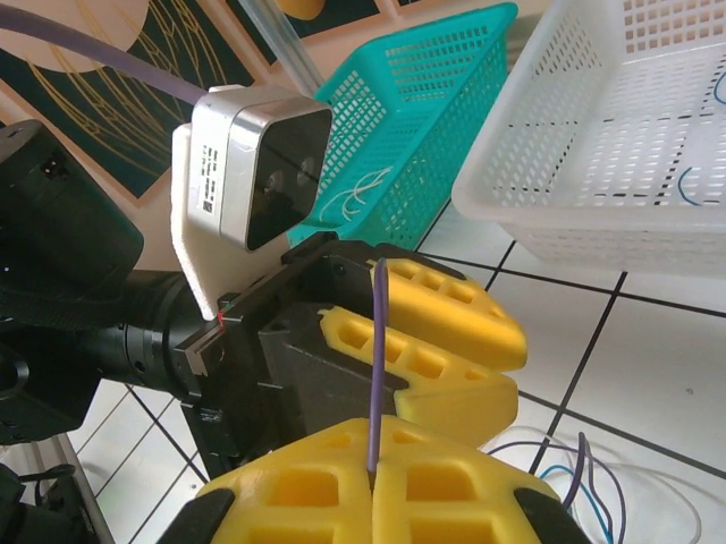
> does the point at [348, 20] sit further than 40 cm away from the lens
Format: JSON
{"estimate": true}
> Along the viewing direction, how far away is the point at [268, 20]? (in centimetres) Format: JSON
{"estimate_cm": 80.3}
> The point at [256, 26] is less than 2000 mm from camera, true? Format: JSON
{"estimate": true}
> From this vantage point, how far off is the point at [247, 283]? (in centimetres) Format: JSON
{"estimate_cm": 17.0}
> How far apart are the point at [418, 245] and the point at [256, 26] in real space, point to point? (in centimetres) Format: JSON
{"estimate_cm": 59.0}
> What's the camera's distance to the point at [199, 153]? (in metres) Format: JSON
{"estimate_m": 0.132}
